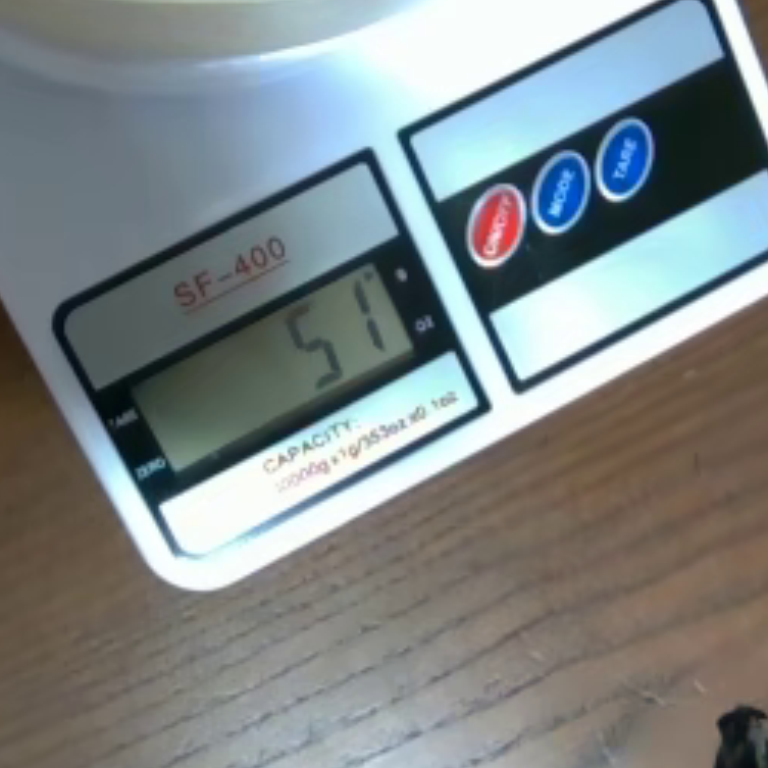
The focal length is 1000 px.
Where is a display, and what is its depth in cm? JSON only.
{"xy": [331, 338], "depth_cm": 18.9}
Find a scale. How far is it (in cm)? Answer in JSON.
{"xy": [338, 246], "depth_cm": 18.6}
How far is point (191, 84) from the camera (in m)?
0.18
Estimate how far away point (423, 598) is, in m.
0.21
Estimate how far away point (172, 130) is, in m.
0.18
